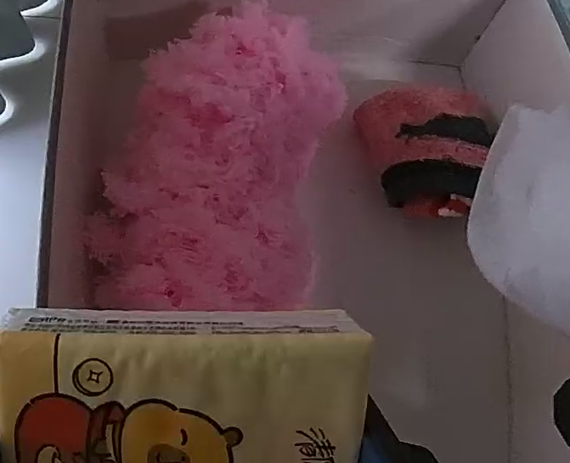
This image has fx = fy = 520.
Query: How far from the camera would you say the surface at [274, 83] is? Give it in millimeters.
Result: approx. 188 mm
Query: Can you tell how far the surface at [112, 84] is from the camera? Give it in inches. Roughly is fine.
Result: approx. 9 in
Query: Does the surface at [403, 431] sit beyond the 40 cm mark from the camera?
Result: no
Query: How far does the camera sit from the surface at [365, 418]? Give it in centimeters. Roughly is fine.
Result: approx. 10 cm
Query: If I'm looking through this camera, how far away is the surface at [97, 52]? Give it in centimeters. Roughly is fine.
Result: approx. 20 cm
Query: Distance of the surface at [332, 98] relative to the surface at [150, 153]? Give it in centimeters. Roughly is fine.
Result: approx. 8 cm
